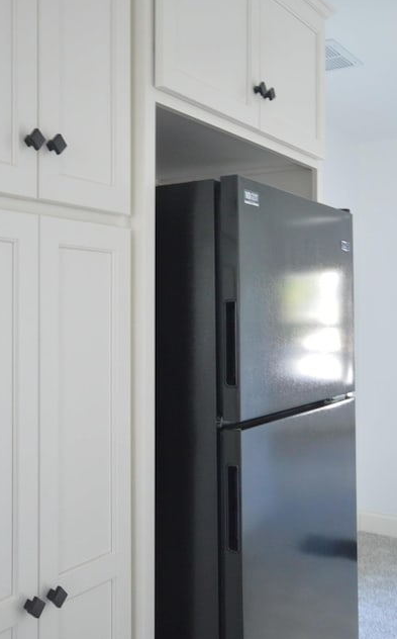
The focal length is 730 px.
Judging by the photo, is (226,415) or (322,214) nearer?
(226,415)

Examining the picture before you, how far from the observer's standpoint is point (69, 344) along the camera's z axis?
1.42 metres

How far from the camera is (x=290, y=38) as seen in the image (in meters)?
2.20

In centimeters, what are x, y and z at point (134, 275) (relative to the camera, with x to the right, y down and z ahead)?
(-14, -10, 161)

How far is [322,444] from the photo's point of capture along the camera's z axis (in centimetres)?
201

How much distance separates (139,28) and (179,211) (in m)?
0.41

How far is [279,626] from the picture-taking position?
5.82 feet

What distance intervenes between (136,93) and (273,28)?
0.68 meters

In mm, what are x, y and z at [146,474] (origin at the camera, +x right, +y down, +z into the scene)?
(-114, 339, 1613)

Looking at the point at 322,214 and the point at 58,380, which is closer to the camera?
the point at 58,380

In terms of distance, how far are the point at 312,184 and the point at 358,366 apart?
2.65 metres

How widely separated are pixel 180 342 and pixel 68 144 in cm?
54

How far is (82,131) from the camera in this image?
4.76 feet

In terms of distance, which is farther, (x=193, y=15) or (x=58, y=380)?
(x=193, y=15)

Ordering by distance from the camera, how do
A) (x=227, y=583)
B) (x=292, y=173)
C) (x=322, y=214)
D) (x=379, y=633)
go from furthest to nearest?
1. (x=379, y=633)
2. (x=292, y=173)
3. (x=322, y=214)
4. (x=227, y=583)

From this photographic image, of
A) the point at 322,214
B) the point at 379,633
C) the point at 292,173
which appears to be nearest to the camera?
the point at 322,214

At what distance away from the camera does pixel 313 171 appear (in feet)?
7.91

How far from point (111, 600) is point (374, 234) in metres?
3.72

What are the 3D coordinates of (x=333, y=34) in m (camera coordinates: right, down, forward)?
(0.53, -1.11, 2.87)

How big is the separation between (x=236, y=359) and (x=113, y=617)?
601 mm

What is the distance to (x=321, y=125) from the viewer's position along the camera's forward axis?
7.88 feet

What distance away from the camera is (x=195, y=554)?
1679 millimetres

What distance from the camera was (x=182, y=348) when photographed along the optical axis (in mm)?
1708
